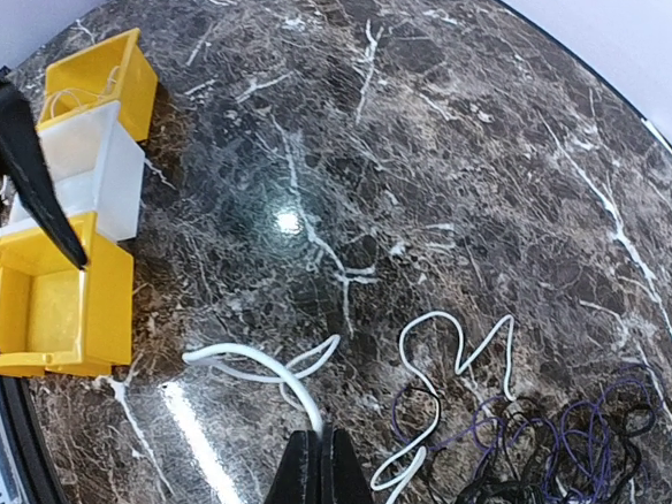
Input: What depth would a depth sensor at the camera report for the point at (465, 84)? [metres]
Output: 0.37
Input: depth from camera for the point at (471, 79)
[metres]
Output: 0.37
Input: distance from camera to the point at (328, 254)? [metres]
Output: 0.32
